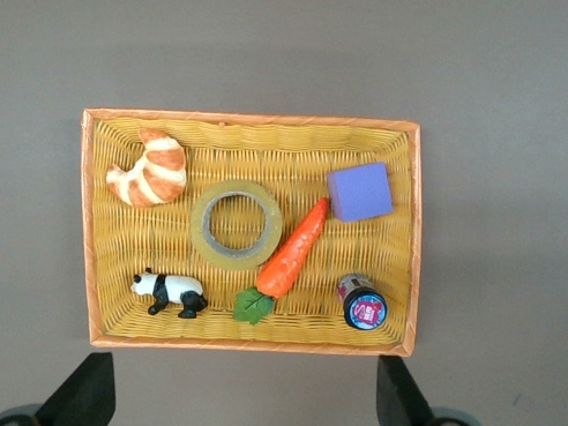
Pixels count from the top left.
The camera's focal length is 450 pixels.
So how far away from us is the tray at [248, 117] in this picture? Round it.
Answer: ~51 cm
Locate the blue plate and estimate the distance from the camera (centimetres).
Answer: no blue plate in view
